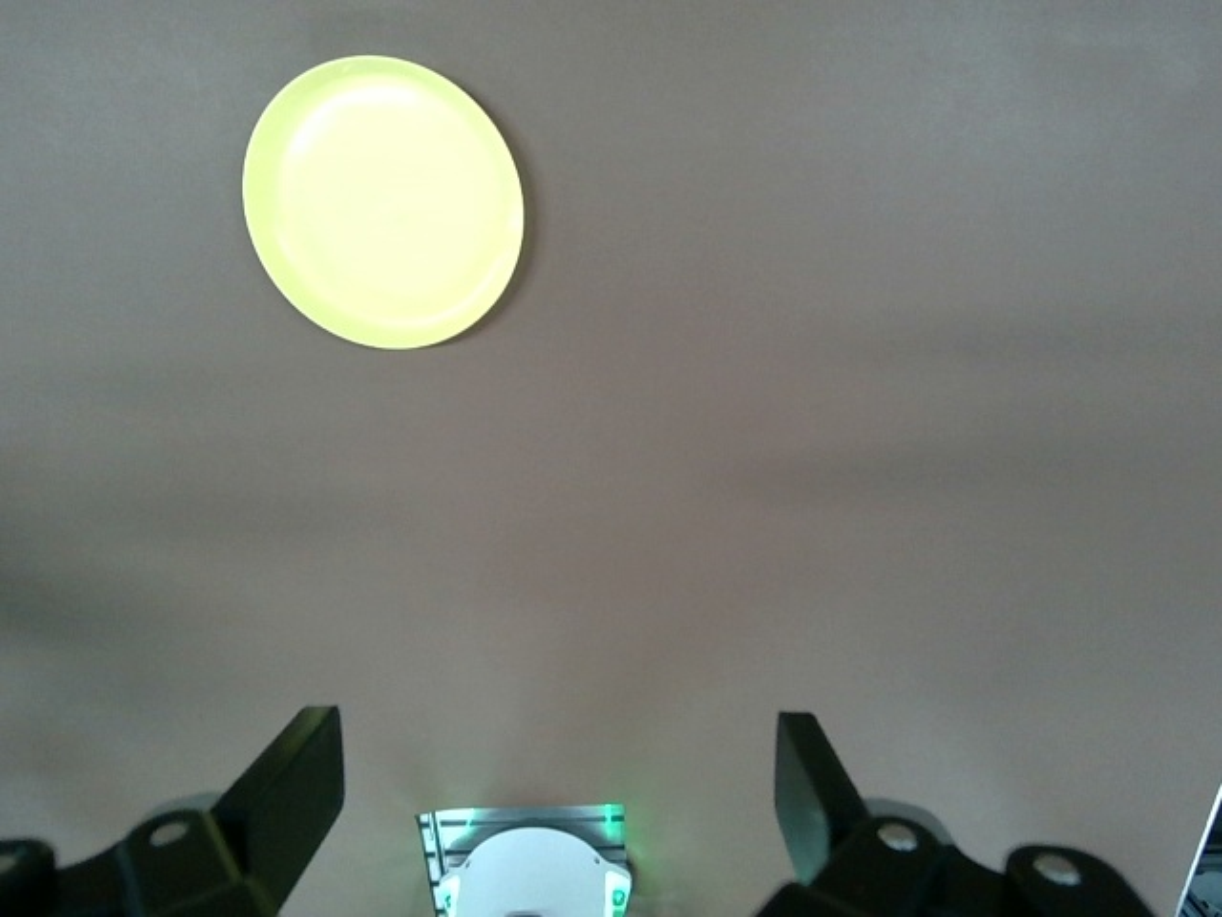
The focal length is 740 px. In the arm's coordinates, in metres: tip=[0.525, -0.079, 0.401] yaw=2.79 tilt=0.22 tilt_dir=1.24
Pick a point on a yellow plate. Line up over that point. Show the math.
Yellow plate: pixel (379, 180)
Spot straight below the gripper: (592, 360)
Error right in the image ≈ -0.140 m
Error up in the image ≈ 0.127 m
Image right, in the arm's axes = (cos(yaw), sin(yaw)) = (cos(2.79), sin(2.79)) = (-0.939, 0.344)
Image up, in the arm's axes = (-sin(yaw), cos(yaw)) = (-0.344, -0.939)
Move = error right · image right + error up · image up = -0.140 · (-0.939, 0.344) + 0.127 · (-0.344, -0.939) = (0.088, -0.167) m
New position = tip + move = (0.525, -0.079) + (0.088, -0.167) = (0.613, -0.246) m
Distance to move = √(0.088² + (-0.167)²) = 0.189 m
Already lined up (within 0.02 m)? 0.189 ≥ 0.02, so no
